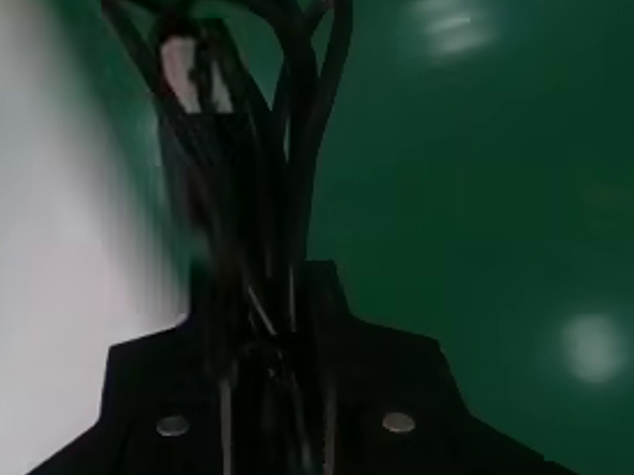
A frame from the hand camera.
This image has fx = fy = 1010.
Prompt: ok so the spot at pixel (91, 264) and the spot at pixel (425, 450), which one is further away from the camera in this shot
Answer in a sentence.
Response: Between the spot at pixel (425, 450) and the spot at pixel (91, 264), the one that lies farther from the camera is the spot at pixel (91, 264).

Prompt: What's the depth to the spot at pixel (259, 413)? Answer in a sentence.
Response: The spot at pixel (259, 413) has a depth from the camera of 14.9 cm.

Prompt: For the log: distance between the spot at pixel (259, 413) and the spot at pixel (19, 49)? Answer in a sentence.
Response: Between the spot at pixel (259, 413) and the spot at pixel (19, 49), the distance is 31.0 cm.

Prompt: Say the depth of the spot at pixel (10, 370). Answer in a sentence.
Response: The spot at pixel (10, 370) lies at roughly 38.4 cm from the camera.

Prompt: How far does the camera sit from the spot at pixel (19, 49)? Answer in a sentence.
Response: From the viewpoint of this photo, the spot at pixel (19, 49) is 41.6 cm away.

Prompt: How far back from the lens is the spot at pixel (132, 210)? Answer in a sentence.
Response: The camera sees the spot at pixel (132, 210) at a depth of 43.9 cm.

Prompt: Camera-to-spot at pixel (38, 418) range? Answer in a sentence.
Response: The spot at pixel (38, 418) is at a depth of 38.9 cm.

